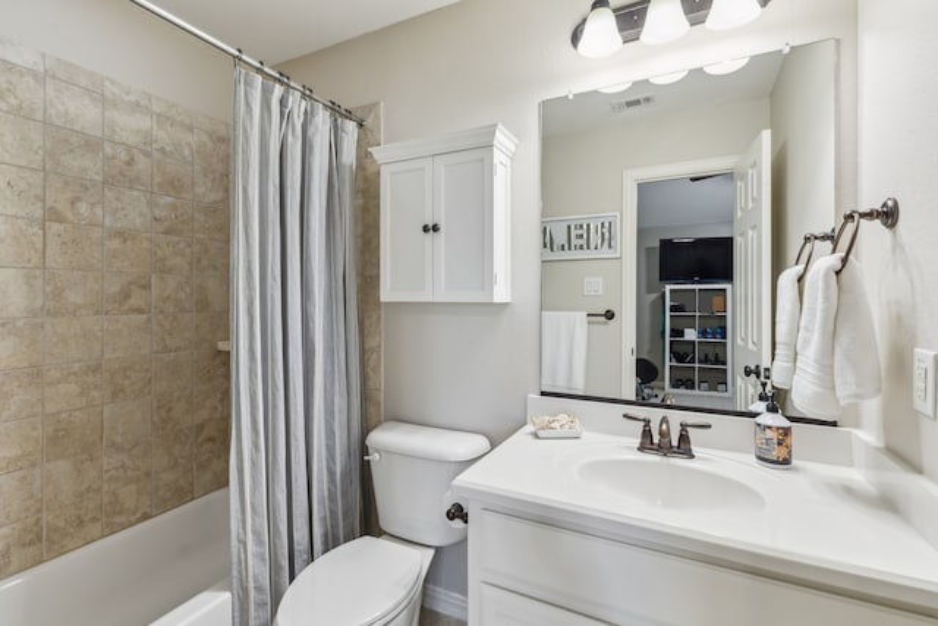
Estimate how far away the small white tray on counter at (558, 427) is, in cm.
136.4
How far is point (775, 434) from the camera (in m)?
1.114
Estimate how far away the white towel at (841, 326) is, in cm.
95.3
